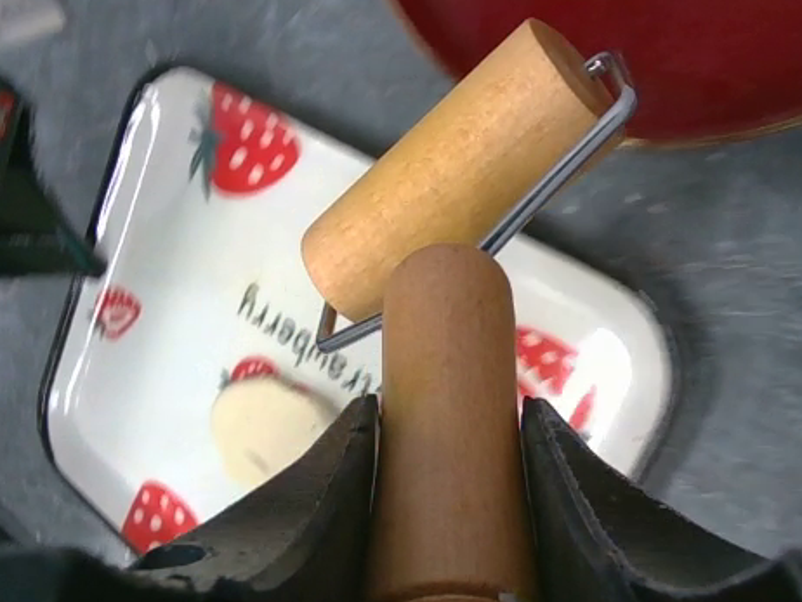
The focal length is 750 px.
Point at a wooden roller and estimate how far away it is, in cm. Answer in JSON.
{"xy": [483, 146], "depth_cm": 18.4}
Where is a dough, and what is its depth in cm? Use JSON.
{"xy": [268, 418], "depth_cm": 39.3}
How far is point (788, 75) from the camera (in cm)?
26.2
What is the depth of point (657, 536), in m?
0.080
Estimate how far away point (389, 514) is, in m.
0.114
